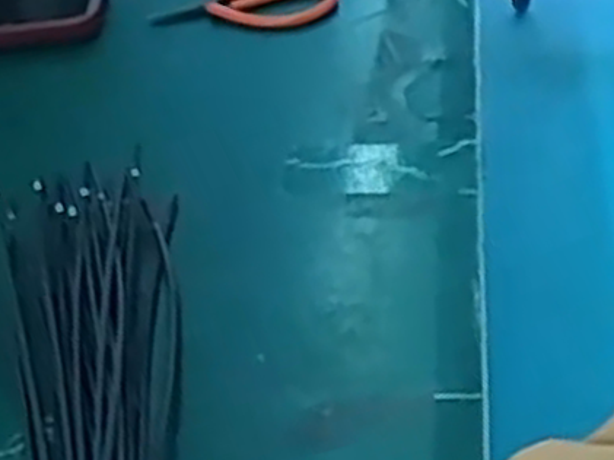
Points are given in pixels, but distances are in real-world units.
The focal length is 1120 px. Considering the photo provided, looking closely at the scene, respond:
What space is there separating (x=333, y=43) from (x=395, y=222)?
0.567ft

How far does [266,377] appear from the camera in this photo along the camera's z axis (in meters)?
0.47

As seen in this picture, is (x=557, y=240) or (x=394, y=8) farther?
(x=557, y=240)

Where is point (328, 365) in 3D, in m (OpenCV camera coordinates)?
(0.009, 0.057, 0.471)

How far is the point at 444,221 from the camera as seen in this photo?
529 millimetres

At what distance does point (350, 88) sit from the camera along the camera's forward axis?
2.036 feet

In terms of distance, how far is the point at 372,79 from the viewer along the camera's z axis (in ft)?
2.05

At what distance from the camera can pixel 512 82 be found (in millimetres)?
1995

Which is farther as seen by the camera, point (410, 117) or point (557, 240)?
point (557, 240)

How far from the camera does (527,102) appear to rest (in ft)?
6.49

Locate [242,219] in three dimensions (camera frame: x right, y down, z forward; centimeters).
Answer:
(-3.1, -0.5, 54.6)

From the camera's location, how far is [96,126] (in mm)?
599

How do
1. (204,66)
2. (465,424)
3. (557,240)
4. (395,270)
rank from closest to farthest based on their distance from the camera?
1. (465,424)
2. (395,270)
3. (204,66)
4. (557,240)

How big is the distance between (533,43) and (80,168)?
1.55 metres

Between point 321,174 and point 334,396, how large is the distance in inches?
5.68

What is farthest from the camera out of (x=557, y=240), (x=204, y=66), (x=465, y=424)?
(x=557, y=240)

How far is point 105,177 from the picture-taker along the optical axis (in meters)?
0.55

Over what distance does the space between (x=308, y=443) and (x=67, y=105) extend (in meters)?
0.27

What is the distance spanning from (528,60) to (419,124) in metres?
1.45

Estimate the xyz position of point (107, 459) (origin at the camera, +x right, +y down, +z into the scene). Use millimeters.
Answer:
(-76, 87, 426)

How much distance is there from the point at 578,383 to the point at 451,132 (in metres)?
1.31

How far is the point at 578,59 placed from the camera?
1.96 meters

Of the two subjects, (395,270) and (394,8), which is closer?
(395,270)
